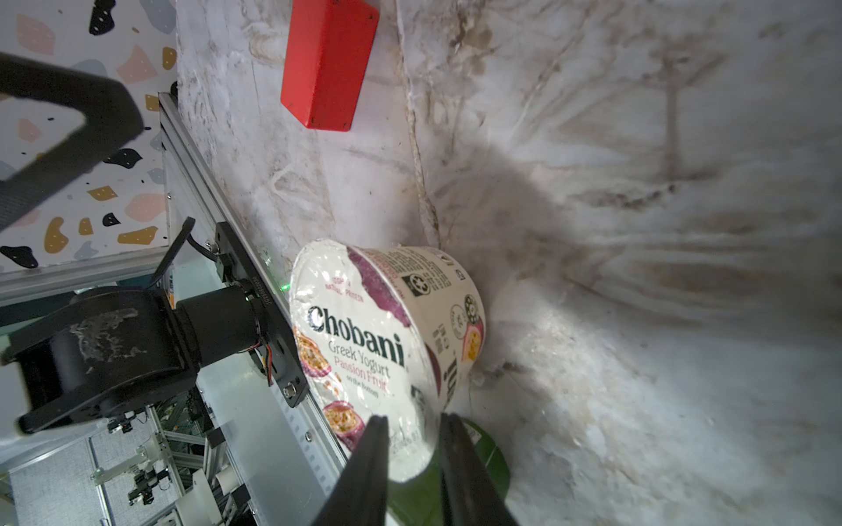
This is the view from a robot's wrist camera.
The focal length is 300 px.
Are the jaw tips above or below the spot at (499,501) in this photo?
In the photo, the jaw tips are above the spot at (499,501).
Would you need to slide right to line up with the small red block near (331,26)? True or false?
false
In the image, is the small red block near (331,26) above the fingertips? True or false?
True.
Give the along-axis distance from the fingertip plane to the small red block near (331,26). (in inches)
About 3.9 in, forward only.
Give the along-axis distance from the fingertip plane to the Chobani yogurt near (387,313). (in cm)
Close to 1.5 cm.
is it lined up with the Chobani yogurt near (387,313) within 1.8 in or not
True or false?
true
